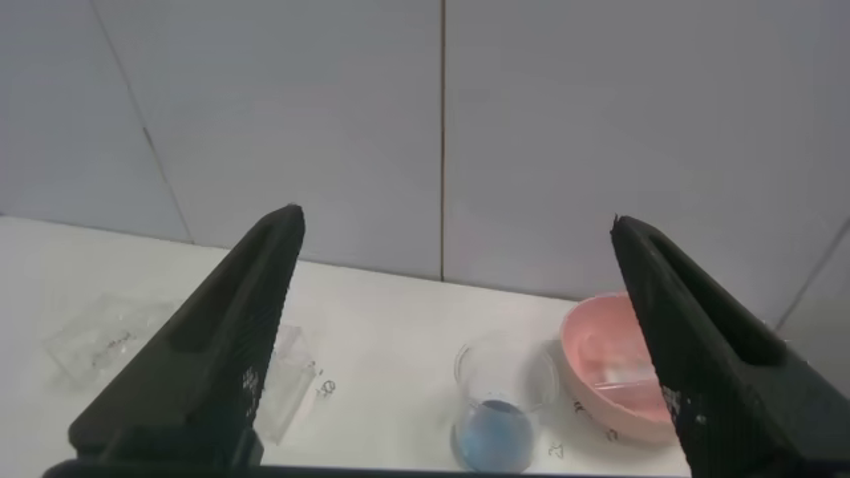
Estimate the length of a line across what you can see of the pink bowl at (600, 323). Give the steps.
Actual size ≈ 13.3 cm
Edge pixels: (584, 300), (630, 436)
Apparent size = √((630 − 584)² + (436 − 300)²) = 144 px
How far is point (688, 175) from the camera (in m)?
0.425
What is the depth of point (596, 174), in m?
0.448
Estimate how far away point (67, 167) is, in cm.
64.4
